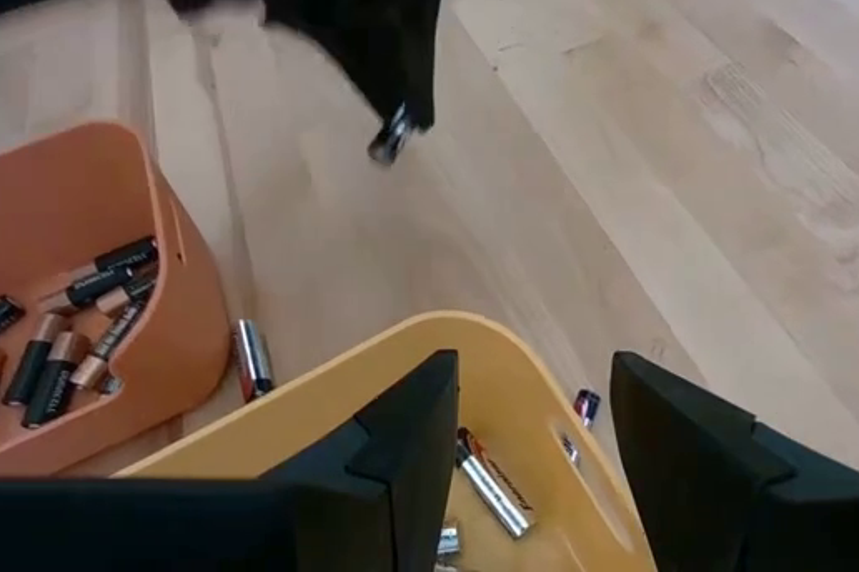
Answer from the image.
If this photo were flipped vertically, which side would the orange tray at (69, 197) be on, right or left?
Left
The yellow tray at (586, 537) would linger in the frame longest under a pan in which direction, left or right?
Right
